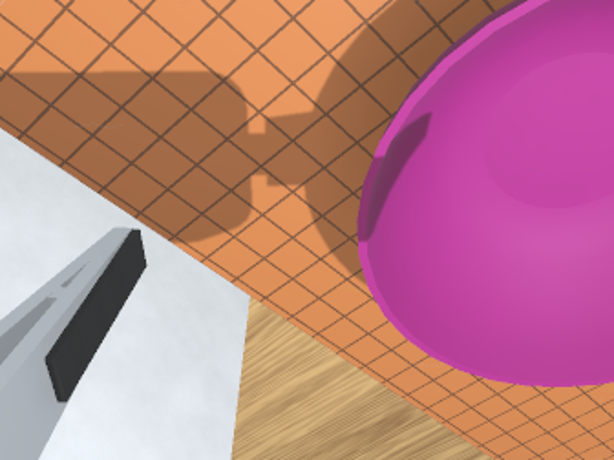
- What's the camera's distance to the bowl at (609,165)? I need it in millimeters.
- around 255mm
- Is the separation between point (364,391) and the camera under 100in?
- yes
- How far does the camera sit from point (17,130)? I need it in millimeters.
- around 255mm
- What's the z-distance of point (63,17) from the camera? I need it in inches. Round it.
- around 9in
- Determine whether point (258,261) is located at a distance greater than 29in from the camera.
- no
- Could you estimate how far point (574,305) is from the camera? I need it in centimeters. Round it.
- around 27cm
